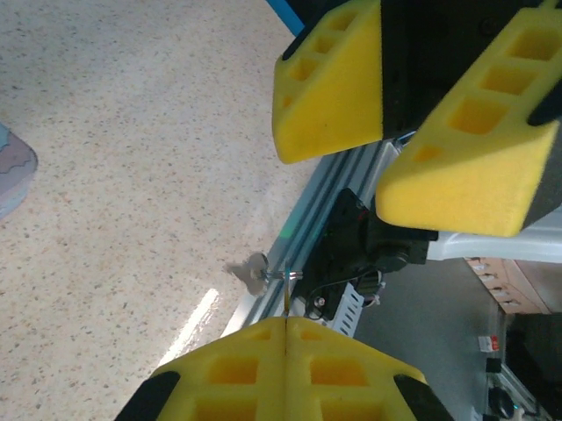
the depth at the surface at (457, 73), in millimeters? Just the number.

131

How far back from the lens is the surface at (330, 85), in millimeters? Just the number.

119

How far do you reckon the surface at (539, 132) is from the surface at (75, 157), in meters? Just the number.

0.339

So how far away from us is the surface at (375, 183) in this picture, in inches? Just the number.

23.5

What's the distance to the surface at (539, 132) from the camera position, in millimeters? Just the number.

70

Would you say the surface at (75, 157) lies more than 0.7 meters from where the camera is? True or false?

False

